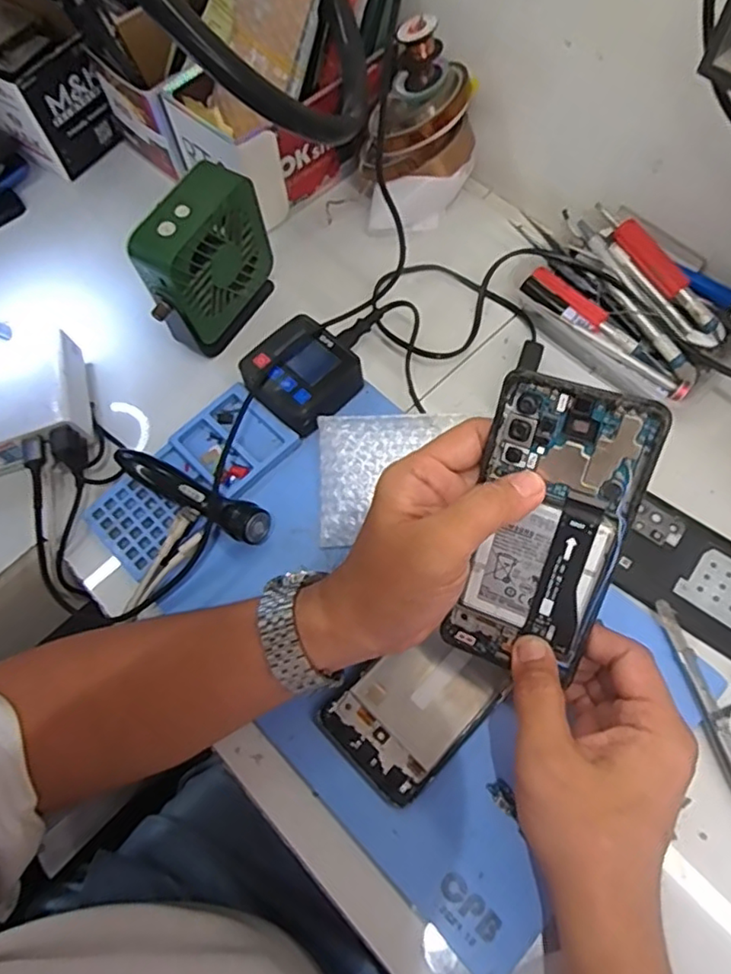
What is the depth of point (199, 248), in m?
0.439
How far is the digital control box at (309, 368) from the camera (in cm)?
45.2
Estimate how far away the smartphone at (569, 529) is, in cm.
30.2
